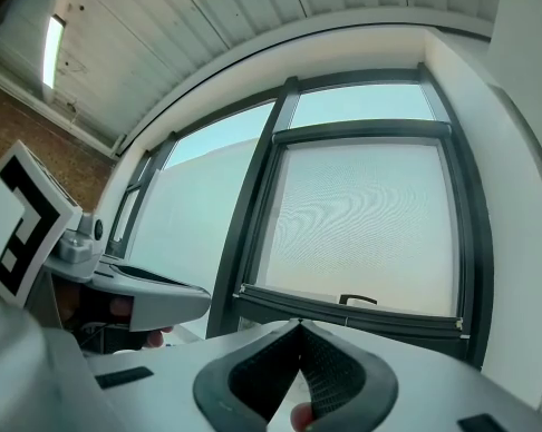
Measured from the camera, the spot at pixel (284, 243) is 71 cm away.
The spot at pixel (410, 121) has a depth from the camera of 55 cm.
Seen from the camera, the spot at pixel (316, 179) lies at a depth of 77 cm.
